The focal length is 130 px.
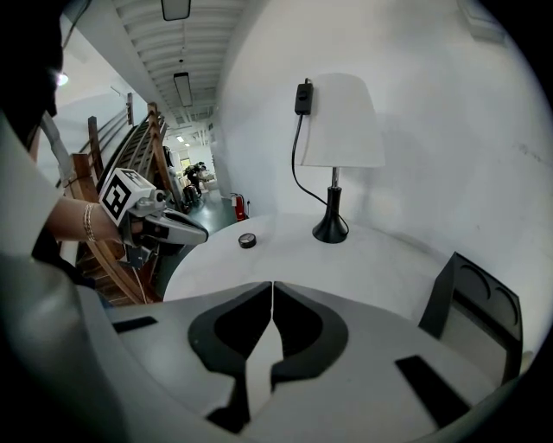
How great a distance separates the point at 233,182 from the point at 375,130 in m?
2.287

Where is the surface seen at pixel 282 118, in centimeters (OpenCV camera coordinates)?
(4.3, -53.0, 60.3)

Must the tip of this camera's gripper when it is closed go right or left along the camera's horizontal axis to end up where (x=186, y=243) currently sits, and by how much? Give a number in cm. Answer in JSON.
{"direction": "left", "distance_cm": 13.6}

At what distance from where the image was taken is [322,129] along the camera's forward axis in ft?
0.591

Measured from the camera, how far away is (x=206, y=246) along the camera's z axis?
0.367 m

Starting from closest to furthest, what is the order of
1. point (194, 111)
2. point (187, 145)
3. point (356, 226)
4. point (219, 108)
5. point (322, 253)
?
1. point (322, 253)
2. point (356, 226)
3. point (219, 108)
4. point (194, 111)
5. point (187, 145)

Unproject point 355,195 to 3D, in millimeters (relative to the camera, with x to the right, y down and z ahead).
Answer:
(274, -76, 398)

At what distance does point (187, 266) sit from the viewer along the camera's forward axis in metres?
0.293

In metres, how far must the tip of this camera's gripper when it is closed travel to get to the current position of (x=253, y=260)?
0.207

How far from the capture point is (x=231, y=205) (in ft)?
9.029

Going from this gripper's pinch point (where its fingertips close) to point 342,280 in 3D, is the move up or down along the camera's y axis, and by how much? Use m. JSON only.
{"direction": "down", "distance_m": 0.072}

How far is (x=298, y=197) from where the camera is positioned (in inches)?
27.77

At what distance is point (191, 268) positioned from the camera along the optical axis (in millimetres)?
287

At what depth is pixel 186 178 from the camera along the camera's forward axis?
3437mm

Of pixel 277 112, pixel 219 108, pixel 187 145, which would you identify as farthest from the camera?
pixel 187 145

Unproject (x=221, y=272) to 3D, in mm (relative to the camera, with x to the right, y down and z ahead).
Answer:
(-124, 127, 276)

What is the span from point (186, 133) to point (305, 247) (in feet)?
16.590

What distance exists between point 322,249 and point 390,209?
23.9cm

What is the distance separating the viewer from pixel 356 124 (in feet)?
0.533

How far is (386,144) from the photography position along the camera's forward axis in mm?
257

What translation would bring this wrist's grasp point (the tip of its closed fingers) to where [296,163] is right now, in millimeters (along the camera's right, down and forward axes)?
(47, -153, 120)

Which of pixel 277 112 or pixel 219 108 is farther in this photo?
pixel 219 108

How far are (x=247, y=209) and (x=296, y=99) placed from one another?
69.04 inches

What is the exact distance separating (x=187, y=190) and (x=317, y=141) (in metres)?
3.751

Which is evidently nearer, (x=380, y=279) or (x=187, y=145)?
(x=380, y=279)

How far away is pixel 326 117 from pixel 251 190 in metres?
1.359

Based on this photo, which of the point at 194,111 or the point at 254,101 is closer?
the point at 254,101
